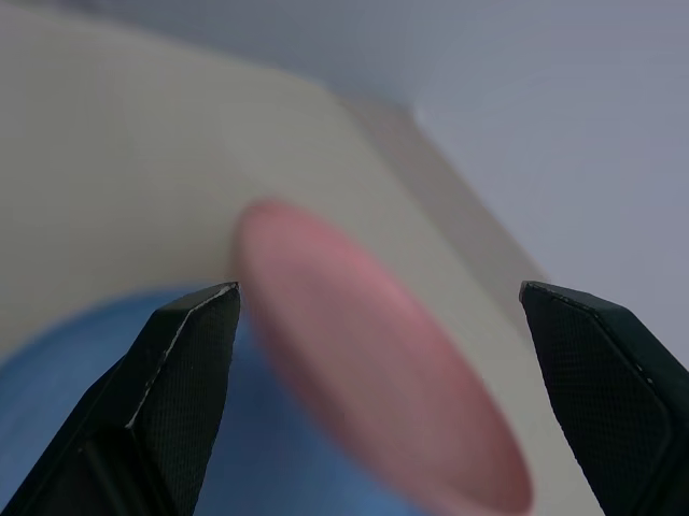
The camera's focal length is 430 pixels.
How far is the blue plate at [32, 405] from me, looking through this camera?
0.129 m.
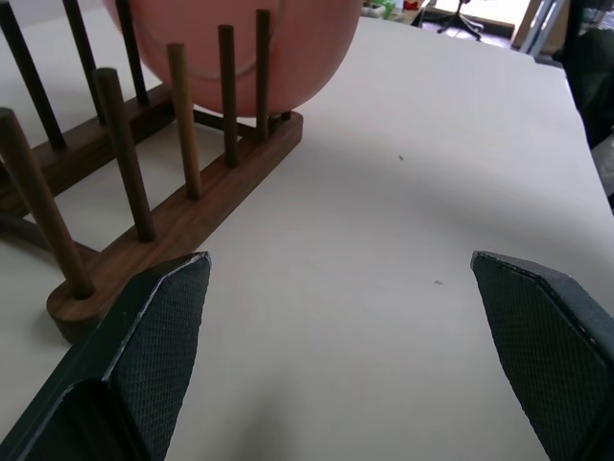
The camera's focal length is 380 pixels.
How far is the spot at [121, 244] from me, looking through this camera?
0.174 m.
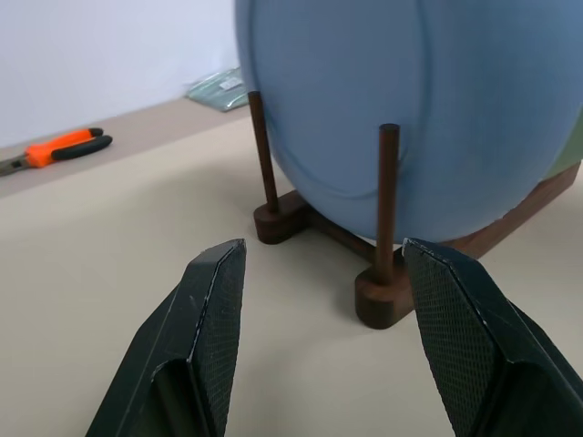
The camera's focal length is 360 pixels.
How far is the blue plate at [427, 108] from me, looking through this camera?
0.122 m.
